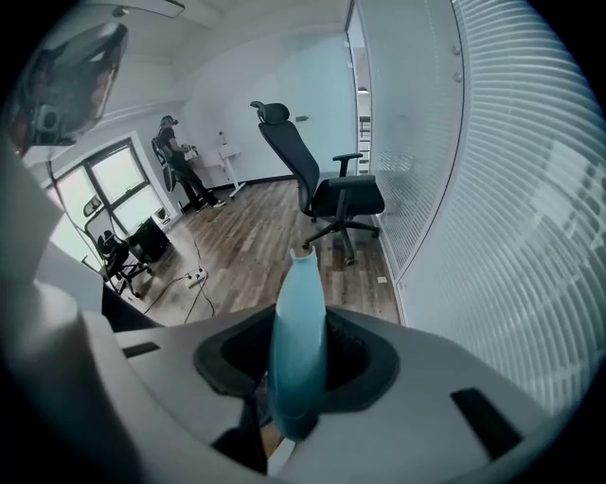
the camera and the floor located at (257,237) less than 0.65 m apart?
no
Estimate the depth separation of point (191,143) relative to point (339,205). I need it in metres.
1.47
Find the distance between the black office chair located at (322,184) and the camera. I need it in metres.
1.18
